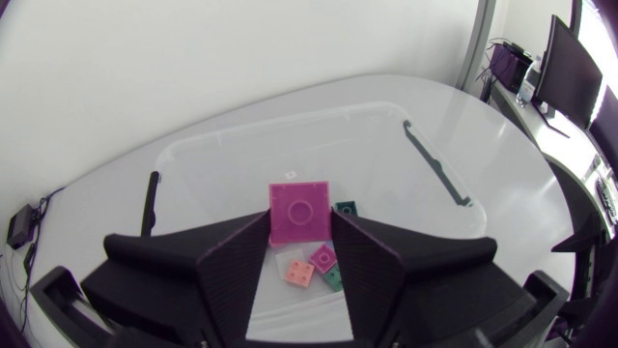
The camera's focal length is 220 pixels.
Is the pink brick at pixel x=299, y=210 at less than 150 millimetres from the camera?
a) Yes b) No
a
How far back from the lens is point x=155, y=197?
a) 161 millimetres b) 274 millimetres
a
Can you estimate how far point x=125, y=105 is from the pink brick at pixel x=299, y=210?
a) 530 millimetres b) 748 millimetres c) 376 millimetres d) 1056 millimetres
a
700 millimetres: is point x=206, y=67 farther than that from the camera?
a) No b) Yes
a
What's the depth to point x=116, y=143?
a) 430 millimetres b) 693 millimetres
a
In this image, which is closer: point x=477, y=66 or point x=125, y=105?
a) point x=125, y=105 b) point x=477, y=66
a
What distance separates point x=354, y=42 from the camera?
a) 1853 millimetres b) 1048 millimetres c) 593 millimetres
c
